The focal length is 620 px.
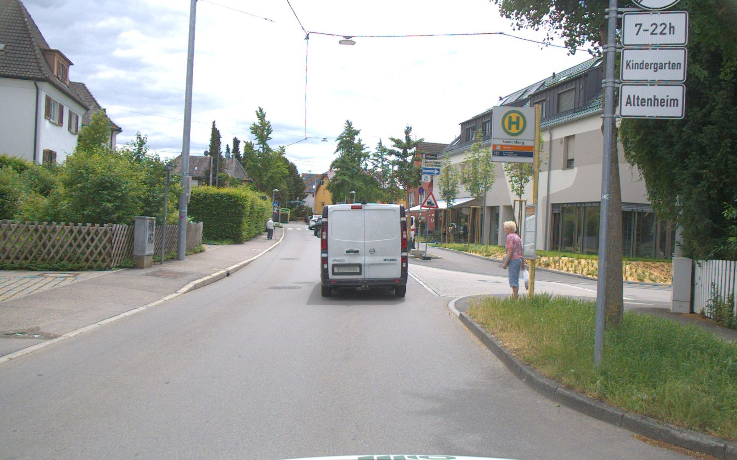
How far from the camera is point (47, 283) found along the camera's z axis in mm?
12987

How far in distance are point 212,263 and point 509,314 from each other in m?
14.4

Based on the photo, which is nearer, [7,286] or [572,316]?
[572,316]

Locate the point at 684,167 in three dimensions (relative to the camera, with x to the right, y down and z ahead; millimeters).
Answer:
(6255, -1130, 12520)

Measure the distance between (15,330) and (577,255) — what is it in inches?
912

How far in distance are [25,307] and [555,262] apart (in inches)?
839

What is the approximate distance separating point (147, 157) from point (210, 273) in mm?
5041

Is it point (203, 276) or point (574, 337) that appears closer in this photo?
point (574, 337)

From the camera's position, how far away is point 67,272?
15.1 metres

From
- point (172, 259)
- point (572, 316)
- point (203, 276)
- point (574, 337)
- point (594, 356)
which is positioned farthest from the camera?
point (172, 259)

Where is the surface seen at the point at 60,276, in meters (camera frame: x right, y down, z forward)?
(-7.21, 1.10, 14.20)

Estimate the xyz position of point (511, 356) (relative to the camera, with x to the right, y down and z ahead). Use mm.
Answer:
(1555, 1408, 7011)

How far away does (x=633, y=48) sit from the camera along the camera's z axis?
6015 millimetres

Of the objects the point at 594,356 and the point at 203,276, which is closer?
the point at 594,356

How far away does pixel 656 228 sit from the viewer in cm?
1467

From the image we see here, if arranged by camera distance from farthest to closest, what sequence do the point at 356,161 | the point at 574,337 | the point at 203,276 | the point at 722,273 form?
1. the point at 356,161
2. the point at 203,276
3. the point at 722,273
4. the point at 574,337

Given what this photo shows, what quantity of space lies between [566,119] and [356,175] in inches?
1779

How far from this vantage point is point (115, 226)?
16.5 metres

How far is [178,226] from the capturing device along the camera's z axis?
20.9 meters

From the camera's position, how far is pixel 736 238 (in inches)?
382

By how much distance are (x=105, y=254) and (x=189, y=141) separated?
236 inches

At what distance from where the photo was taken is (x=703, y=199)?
11.6m

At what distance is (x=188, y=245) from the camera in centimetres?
2228
